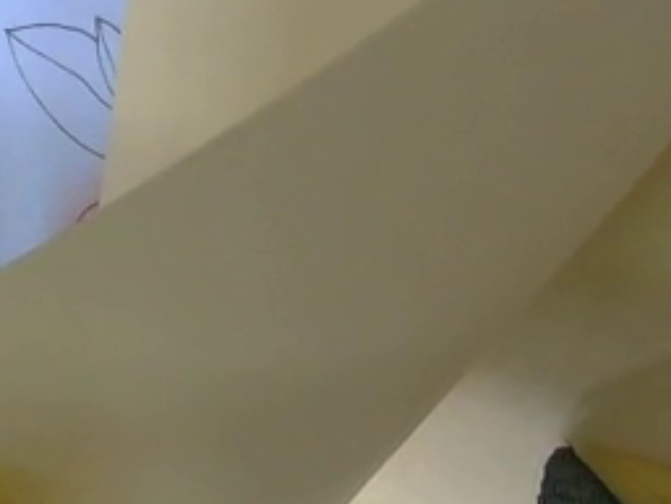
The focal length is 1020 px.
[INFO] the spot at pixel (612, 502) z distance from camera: 8.6 cm.
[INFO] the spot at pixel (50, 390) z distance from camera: 9.5 cm.
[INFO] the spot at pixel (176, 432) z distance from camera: 9.5 cm.
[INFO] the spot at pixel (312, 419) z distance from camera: 9.4 cm.
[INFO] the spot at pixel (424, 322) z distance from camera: 8.7 cm.
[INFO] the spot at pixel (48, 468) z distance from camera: 9.9 cm.
